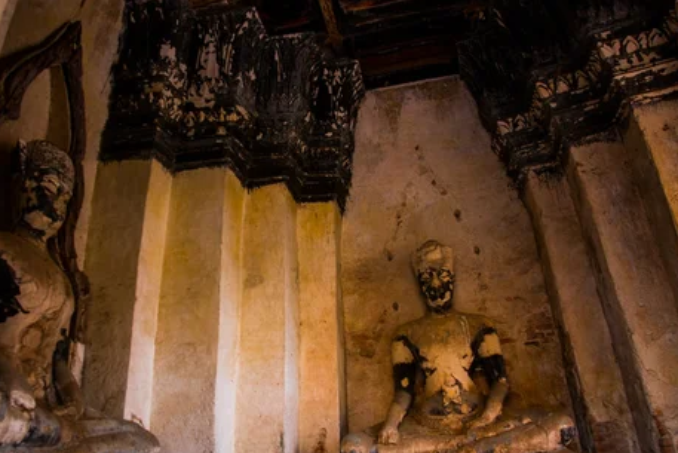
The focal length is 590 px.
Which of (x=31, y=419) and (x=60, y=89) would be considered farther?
(x=60, y=89)

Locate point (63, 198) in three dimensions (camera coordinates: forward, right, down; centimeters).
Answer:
(338, -160, -16)

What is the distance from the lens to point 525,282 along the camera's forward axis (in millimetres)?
4782

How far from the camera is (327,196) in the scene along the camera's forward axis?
16.2 feet

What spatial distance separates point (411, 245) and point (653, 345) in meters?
2.13

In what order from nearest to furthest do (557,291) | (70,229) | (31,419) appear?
(31,419) < (70,229) < (557,291)

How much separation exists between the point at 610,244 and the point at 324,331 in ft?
6.79

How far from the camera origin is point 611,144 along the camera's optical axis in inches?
167

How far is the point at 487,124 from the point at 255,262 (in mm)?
2464

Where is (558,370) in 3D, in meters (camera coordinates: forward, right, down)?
(4.37, 1.63, 1.07)

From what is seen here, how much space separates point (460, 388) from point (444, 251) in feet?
3.50

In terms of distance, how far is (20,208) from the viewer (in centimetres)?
326

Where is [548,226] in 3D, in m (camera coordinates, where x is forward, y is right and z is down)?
(4.53, 1.59, 0.00)

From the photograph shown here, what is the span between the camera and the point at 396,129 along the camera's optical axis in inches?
228

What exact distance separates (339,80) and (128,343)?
9.55ft

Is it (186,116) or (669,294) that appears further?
(186,116)

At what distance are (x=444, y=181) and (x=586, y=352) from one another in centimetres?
202

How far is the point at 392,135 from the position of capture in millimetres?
5757

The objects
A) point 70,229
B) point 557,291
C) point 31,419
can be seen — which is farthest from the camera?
point 557,291

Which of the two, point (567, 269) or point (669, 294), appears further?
point (567, 269)

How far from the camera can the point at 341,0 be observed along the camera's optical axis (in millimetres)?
5064

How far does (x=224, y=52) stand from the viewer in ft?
15.2

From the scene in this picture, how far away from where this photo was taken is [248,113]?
4.66 metres
